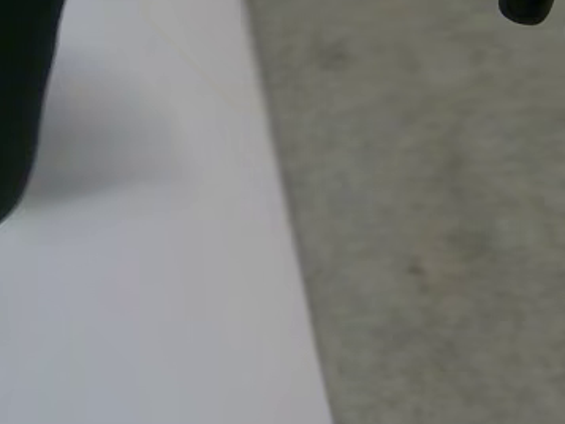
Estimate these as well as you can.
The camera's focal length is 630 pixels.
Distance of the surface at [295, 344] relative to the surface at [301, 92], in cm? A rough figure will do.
22
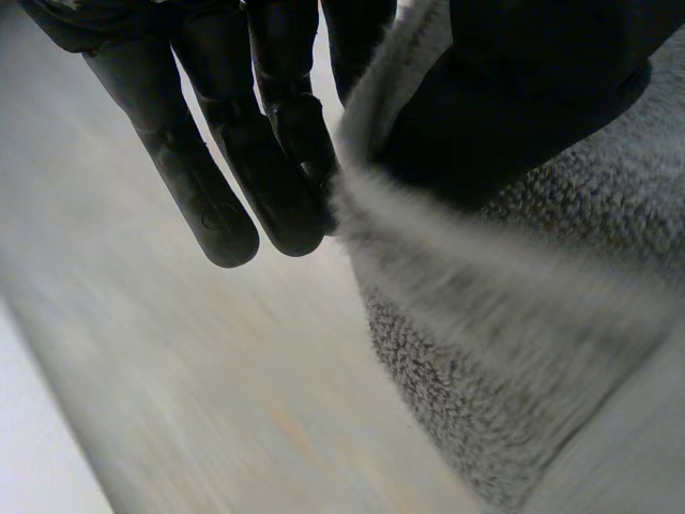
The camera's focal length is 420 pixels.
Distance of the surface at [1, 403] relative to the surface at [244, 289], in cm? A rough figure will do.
35
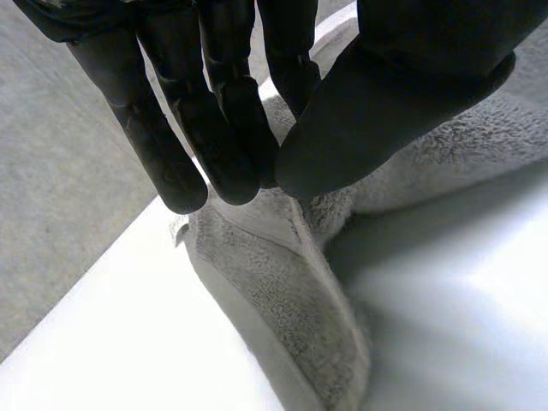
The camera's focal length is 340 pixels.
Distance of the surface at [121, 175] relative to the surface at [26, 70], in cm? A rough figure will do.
23
